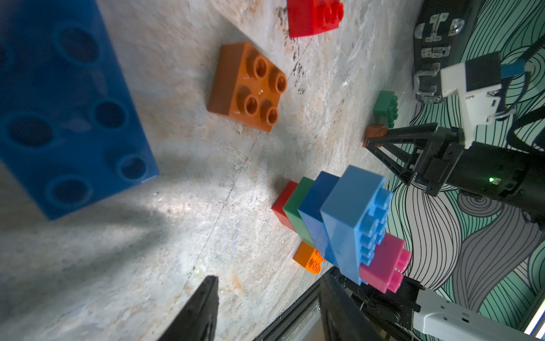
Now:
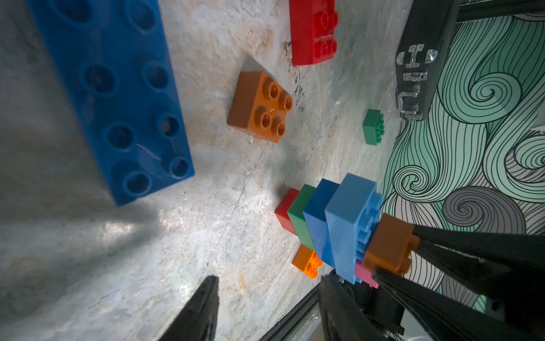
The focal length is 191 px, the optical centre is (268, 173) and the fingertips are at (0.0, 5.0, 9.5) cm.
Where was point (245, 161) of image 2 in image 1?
[234, 154]
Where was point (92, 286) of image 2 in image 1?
[46, 305]
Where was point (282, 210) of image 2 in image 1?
[278, 206]
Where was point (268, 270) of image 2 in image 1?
[266, 268]
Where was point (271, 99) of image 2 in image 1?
[258, 78]
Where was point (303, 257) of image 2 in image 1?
[305, 254]
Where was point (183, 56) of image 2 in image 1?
[140, 24]
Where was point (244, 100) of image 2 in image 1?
[226, 80]
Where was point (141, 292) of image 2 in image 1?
[113, 304]
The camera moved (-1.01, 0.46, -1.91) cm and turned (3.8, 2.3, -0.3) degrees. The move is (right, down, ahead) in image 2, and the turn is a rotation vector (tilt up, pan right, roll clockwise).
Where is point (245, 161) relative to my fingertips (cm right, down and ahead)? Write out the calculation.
Same point in image 1: (234, 154)
Lens distortion: small
Without the rotation = (234, 154) rotated by (-3.8, -2.3, 0.3) degrees = (226, 166)
Disparity in x = 226 - 245 = -19 px
Pixels from centre = 226 - 268 = -42 px
Depth = (focal length × move right - pixels from centre × move ahead) / disparity = (191 × (-1.01) - (-42) × (-1.91)) / (-19) = (-192.91 - 80.22) / (-19) = -273.13 / (-19) = 14.4 cm
Right of the camera = (x - centre x) × depth / focal length = (245 - 268) × 14.4 / 191 = -1.7 cm
Down from the camera = (y - centre y) × depth / focal length = (161 - 173) × 14.4 / 191 = -0.9 cm
Offset = (right, down, depth) - fingertips = (-1.7, -0.9, 14.4) - (0.0, 5.0, 9.5) = (-1.7, -5.9, 4.9) cm
Would the fingertips close on that exact spot? no
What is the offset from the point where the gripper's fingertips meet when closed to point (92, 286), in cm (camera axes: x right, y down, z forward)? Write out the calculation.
Same point in image 1: (46, 305)
Lens distortion: small
Without the rotation = (46, 305) rotated by (-3.8, -2.3, 0.3) degrees = (14, 331)
Disparity in x = 14 - 92 = -78 px
Pixels from centre = 14 - 268 = -254 px
Depth = (focal length × move right - pixels from centre × move ahead) / disparity = (191 × (-1.01) - (-254) × (-1.91)) / (-78) = (-192.91 - 485.14) / (-78) = -678.05 / (-78) = 8.7 cm
Right of the camera ≈ -8.1 cm
Down from the camera ≈ 4.8 cm
Offset = (right, down, depth) - fingertips = (-8.1, 4.8, 8.7) - (0.0, 5.0, 9.5) = (-8.1, -0.2, -0.8) cm
Would the fingertips close on that exact spot? no
